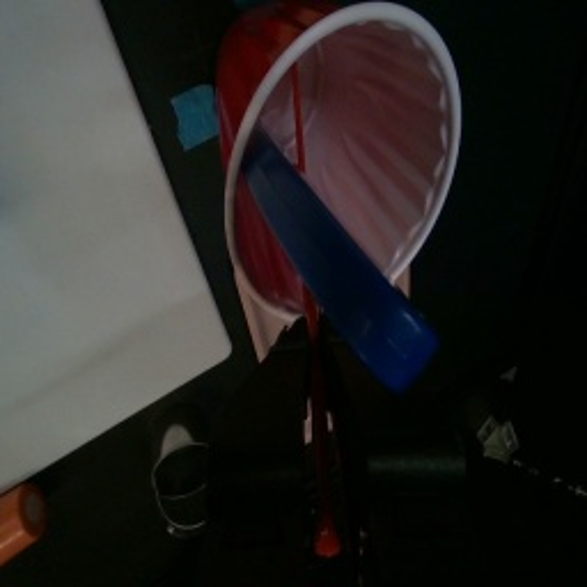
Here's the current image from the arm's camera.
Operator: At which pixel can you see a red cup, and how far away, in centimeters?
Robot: (347,138), 19.8cm
